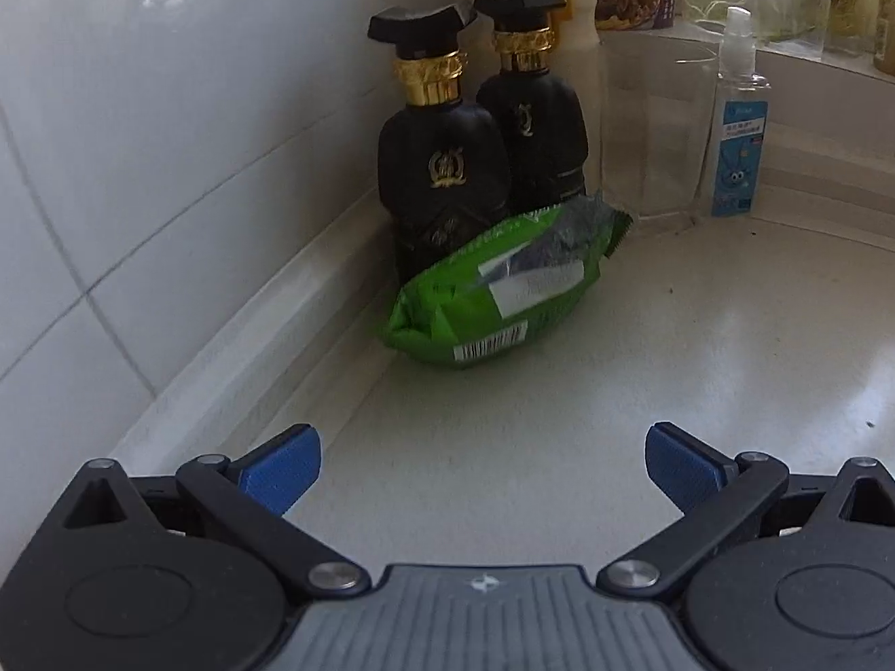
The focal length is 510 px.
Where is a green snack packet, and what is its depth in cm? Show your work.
Position in the image: (519, 279)
Endpoints: (479, 235), (540, 331)
Size in pixels = sqrt((540 - 479)^2 + (331 - 235)^2) = 114 px
True size: about 4.5 cm
Depth = focal length * true size / size in pixels = 510 * 4.5 / 114 = 20.1 cm
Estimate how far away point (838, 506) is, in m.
0.068
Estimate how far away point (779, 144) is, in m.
0.278
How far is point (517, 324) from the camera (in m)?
0.192
